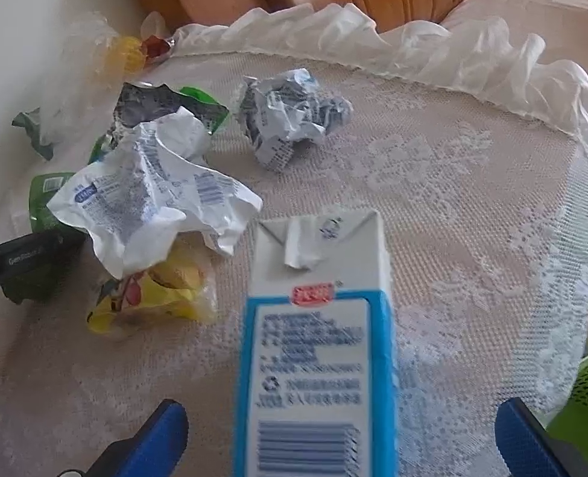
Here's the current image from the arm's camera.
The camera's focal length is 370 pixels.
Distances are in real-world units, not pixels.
The segment joining pixel column 88, row 223 and pixel column 345, row 70 has a length of 22 cm.
In camera coordinates, pixel column 483, row 52 has a depth of 23 cm.
Looking through the camera, pixel column 345, row 70 is about 28 cm away.
Pixel column 88, row 223 appears at a camera distance of 17 cm.
